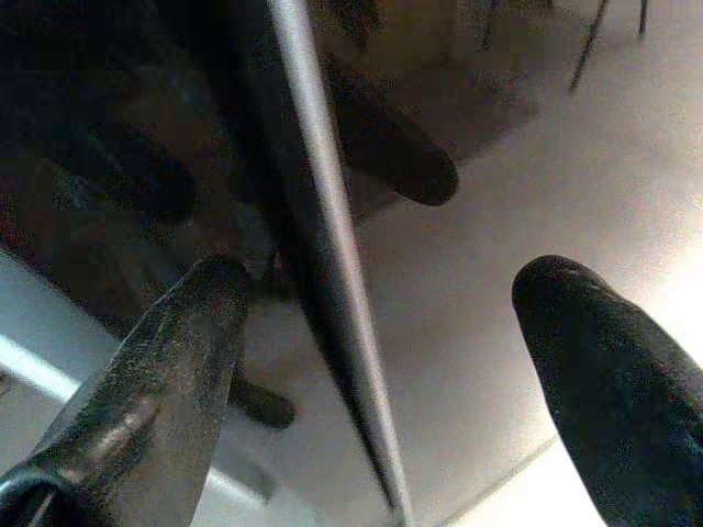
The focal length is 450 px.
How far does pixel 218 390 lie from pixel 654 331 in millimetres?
68

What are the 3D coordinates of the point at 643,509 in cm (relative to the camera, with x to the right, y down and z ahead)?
(3.9, 3.3, 6.0)

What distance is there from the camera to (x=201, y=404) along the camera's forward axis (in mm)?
66

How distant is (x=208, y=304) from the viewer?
7.4 cm

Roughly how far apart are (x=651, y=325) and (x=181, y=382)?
74 mm

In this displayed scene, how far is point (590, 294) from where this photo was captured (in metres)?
0.08

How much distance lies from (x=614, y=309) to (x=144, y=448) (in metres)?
0.07

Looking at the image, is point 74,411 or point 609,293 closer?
point 74,411

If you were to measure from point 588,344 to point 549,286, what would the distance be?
0.01 meters

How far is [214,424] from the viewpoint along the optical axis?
0.07m

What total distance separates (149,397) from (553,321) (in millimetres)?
70

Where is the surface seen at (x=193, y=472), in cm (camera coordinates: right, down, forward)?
(-2.3, 3.0, 6.4)

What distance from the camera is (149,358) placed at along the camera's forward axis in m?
0.06

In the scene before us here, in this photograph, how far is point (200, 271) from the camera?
0.291 ft

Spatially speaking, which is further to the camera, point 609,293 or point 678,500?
point 609,293

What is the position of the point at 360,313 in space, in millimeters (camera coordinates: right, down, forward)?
(2, 14, 124)

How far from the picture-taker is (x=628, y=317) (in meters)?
0.07

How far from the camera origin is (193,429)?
64 millimetres

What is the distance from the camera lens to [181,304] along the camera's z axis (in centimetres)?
7.0

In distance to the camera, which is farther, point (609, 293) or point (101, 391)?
point (609, 293)
